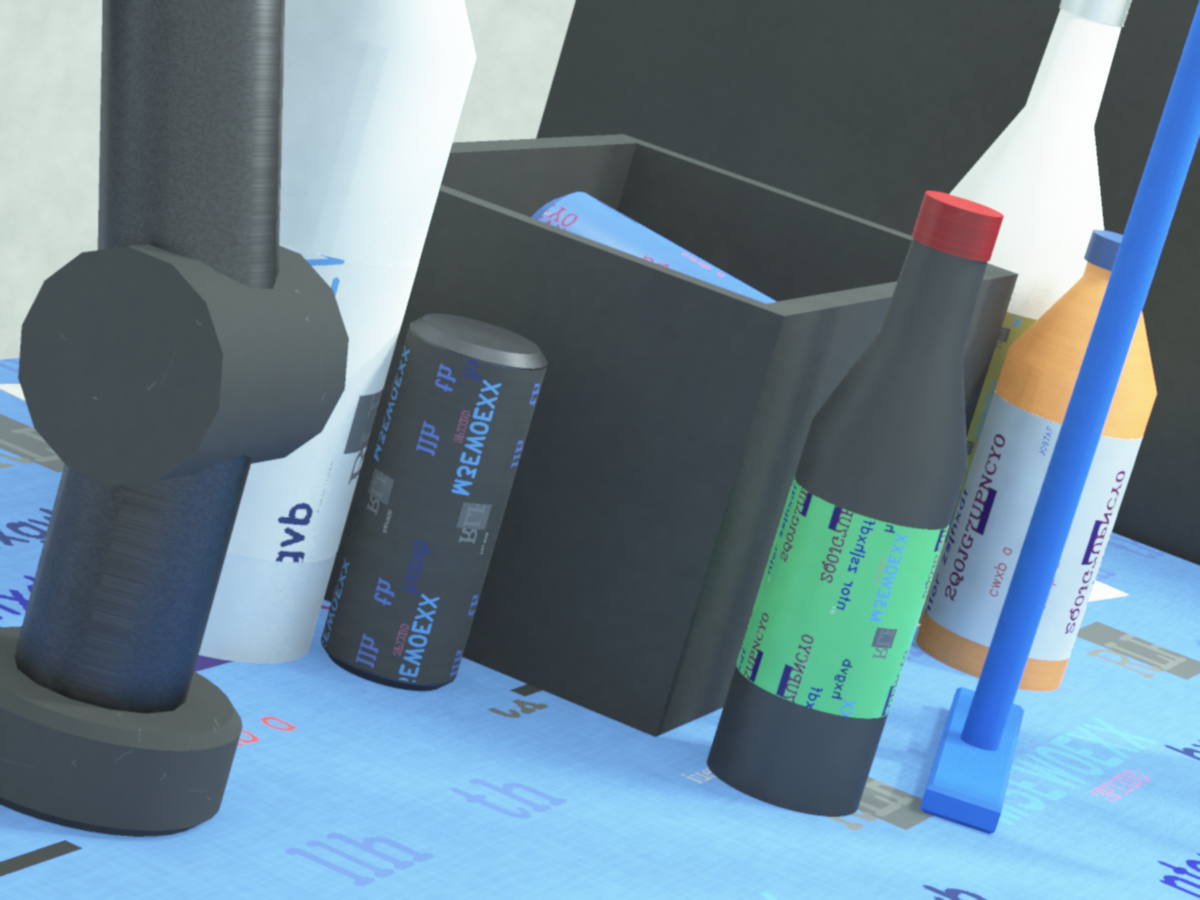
The bottle at (x=1019, y=479) and the can at (x=433, y=502): which one is nearer to the camera?
A: the can
B: the bottle
=> A: the can
So how far is the bottle at (x=1019, y=479) from the can at (x=433, y=502)?
A: 36 cm
B: 20 cm
=> A: 36 cm
Find the distance between point (x=535, y=626) and the camera.
A: 143 cm
B: 304 cm
=> A: 143 cm
Find the distance between point (x=59, y=873) and point (x=626, y=265).
A: 22 cm
B: 12 cm
C: 39 cm
D: 7 cm
=> C: 39 cm
In this image, which is closer: point (x=430, y=444) or point (x=1149, y=130)?
A: point (x=1149, y=130)
B: point (x=430, y=444)
=> B: point (x=430, y=444)
Find the distance between point (x=1054, y=817) and the camera.
A: 147 cm
B: 207 cm
C: 291 cm
D: 104 cm
=> A: 147 cm
Say the depth of point (x=626, y=265).
A: 140 cm
B: 74 cm
=> A: 140 cm
I want to know how far point (x=1078, y=651) is from the camera.
A: 174 cm
B: 86 cm
=> A: 174 cm
